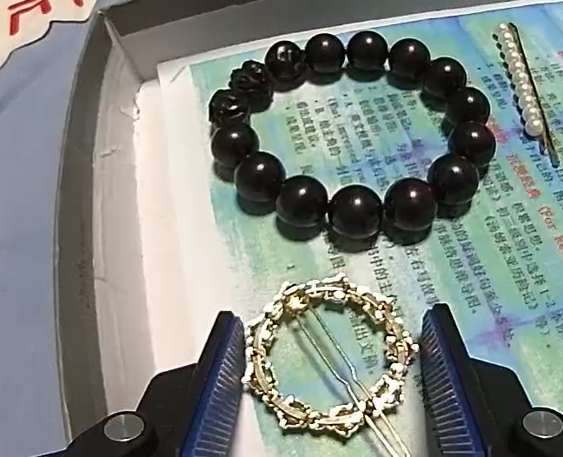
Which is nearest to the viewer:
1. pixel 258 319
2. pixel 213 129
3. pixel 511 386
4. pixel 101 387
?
pixel 511 386

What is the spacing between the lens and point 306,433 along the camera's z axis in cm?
11.6

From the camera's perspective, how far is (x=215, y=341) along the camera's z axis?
10.8cm

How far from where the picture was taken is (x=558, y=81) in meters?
0.169

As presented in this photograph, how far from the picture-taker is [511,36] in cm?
17.9

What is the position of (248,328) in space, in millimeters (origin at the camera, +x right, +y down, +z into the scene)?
(-8, 25, 129)

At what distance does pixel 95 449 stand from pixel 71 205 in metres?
0.069

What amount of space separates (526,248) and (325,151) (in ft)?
0.217

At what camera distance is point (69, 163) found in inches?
5.15

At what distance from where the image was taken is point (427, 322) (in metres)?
0.113

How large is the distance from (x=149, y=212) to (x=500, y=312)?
10.2cm

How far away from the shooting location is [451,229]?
14.2cm

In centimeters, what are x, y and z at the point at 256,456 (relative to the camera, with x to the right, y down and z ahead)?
(-0.6, 5.2, 11.4)

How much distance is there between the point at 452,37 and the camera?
18.5 centimetres

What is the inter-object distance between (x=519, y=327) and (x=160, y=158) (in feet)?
0.382

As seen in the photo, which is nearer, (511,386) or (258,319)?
(511,386)

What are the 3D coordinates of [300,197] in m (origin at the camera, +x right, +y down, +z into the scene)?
(0.005, -0.008, 0.141)

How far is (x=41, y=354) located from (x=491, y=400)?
11.4cm

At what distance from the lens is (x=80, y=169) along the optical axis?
13.5 centimetres

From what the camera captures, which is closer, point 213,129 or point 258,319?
point 258,319

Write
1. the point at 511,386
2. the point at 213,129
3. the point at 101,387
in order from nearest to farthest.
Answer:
1. the point at 511,386
2. the point at 101,387
3. the point at 213,129

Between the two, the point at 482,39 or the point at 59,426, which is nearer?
the point at 59,426

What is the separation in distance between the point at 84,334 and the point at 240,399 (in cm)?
3.8
